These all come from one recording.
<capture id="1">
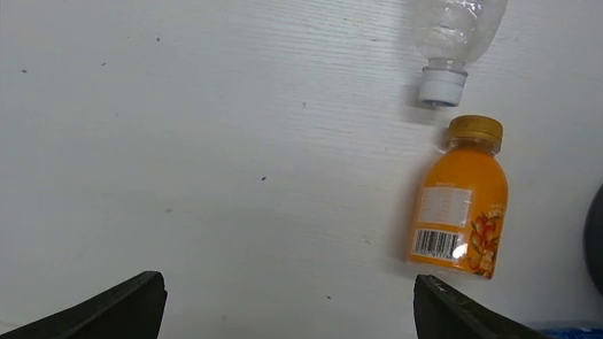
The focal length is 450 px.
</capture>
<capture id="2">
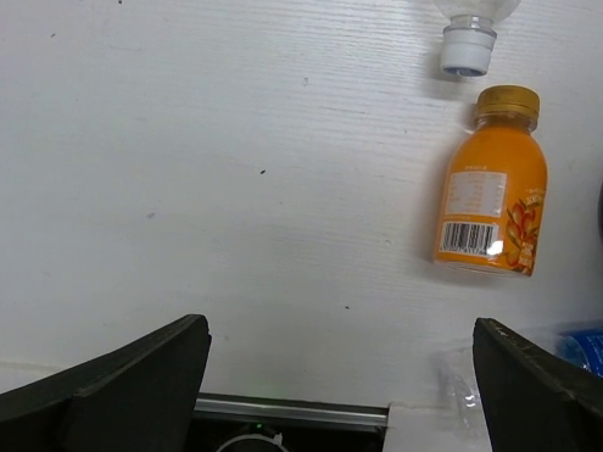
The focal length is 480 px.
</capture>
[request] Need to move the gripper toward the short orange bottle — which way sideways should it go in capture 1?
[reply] right
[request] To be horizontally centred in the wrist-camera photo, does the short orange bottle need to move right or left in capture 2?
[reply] left
